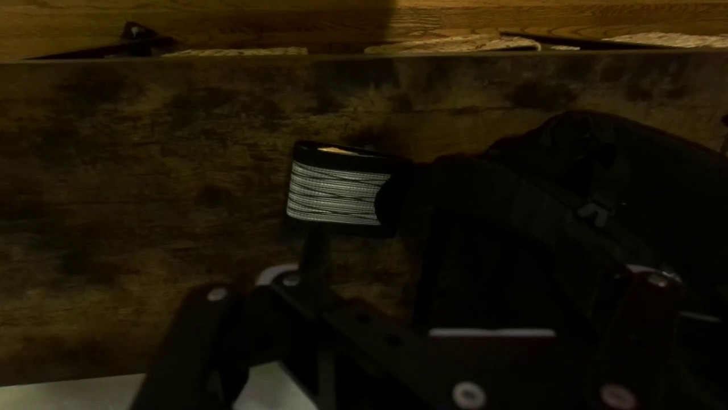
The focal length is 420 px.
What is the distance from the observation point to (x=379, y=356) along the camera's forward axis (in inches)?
3.17

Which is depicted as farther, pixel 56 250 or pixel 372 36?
pixel 372 36

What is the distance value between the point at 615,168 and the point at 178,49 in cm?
106.1

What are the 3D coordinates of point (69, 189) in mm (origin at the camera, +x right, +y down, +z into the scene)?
(-284, -15, 400)

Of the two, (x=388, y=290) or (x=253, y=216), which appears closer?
(x=253, y=216)

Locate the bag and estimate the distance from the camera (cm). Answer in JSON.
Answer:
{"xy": [591, 165], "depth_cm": 33.3}

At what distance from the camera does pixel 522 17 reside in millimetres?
1138

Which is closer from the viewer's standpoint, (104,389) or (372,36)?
(104,389)

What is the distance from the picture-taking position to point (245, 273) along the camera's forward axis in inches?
17.91

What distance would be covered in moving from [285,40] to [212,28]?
0.180 m

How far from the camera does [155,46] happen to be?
969 mm

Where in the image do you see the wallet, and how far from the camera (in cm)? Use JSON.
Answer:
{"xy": [339, 196], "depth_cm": 42.5}

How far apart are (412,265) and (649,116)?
30.0cm

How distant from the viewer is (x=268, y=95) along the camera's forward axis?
39.4 cm

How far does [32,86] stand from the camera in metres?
0.361

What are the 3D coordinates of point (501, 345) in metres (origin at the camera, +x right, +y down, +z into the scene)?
(0.030, 0.031, 0.093)

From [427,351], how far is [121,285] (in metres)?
0.463

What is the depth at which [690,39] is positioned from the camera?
2.970ft

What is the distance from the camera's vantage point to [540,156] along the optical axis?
35.4cm
